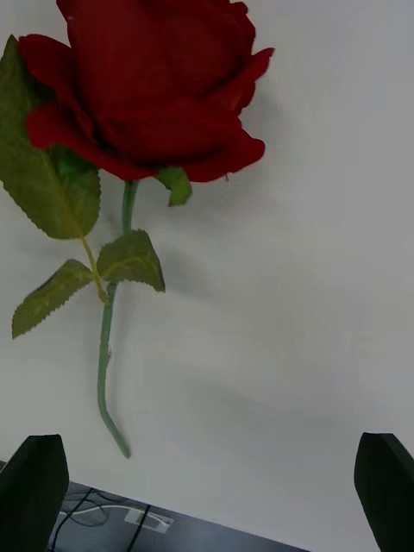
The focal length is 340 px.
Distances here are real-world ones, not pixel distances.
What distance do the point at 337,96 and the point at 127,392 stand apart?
22.1 centimetres

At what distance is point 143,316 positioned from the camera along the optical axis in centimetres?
21.3

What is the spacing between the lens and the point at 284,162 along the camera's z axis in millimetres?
165

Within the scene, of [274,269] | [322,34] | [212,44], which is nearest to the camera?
[212,44]

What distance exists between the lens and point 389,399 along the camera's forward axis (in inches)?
8.87

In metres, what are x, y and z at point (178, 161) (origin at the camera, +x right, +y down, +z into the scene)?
(-0.008, -0.040, 0.117)

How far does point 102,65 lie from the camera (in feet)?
0.319

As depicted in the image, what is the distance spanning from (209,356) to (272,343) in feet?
0.137

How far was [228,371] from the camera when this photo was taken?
22.7 centimetres

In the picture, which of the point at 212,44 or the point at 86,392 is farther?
the point at 86,392

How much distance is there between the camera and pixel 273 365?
0.221m

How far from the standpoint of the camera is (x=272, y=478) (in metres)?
0.272

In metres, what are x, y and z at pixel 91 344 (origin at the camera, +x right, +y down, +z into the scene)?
(-0.074, 0.045, 0.227)

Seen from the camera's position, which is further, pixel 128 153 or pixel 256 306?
pixel 256 306

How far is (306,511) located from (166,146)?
1.044 feet

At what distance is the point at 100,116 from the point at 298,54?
3.77 inches

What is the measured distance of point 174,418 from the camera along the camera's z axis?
25.2 centimetres

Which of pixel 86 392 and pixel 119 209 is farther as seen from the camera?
pixel 86 392

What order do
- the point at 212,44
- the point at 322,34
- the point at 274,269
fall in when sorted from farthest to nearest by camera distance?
the point at 274,269 > the point at 322,34 > the point at 212,44

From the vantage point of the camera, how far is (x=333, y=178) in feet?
0.547

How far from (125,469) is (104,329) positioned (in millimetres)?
144

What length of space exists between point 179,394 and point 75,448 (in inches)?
4.46

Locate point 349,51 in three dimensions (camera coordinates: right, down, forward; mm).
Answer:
(63, -97, 143)
